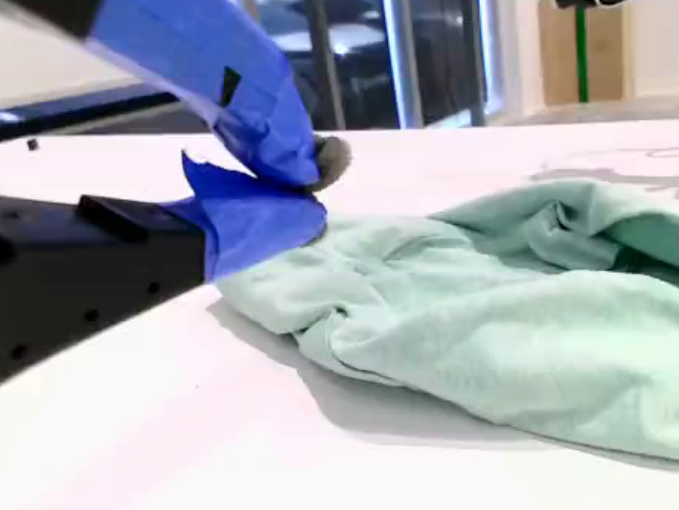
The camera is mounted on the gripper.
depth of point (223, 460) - 0.187m
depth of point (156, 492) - 0.180m
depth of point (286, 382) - 0.220m
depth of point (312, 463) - 0.179m
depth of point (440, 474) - 0.165m
